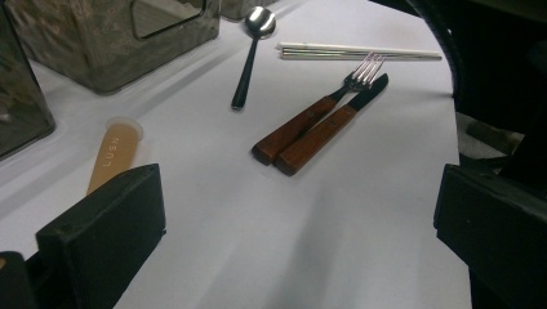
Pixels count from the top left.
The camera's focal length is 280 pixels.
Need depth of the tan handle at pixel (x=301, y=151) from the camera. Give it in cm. ~18.7 cm.
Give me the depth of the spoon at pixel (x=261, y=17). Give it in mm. ~316 mm.
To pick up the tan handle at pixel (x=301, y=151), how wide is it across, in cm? ~1.5 cm.
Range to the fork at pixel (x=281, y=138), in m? ~0.194 m.
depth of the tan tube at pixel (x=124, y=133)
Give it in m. ~0.163 m.
